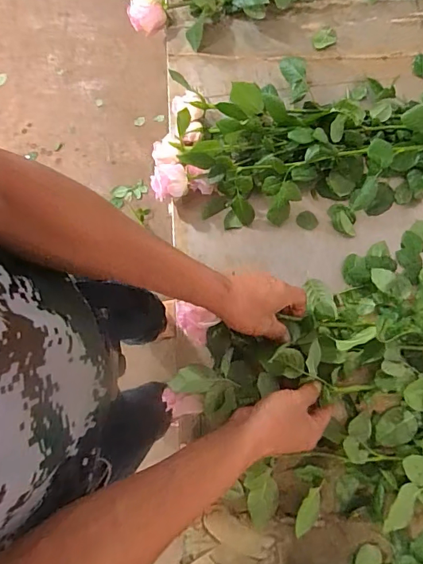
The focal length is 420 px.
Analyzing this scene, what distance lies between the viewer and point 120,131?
1499 millimetres

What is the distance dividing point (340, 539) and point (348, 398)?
0.159 m

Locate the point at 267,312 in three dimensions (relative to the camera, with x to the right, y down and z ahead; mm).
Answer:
(73, 28, 487)

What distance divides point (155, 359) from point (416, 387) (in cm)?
93.3

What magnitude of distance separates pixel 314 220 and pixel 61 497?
1.406 ft

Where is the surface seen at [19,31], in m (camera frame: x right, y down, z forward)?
(-0.674, -0.944, 1.601)

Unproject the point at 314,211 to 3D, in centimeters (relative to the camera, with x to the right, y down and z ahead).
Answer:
(16.2, -11.2, 60.3)

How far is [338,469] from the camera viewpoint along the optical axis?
542mm

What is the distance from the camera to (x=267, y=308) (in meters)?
0.486

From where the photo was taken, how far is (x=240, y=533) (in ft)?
1.798

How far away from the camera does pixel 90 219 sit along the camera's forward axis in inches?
15.59

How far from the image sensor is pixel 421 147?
0.558m

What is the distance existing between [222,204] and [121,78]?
1.177 m

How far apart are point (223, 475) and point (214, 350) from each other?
0.141 meters

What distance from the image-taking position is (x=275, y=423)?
45.5 cm

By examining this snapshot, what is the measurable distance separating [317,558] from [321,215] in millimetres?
431

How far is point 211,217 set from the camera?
618 millimetres

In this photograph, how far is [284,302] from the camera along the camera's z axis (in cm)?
50.4
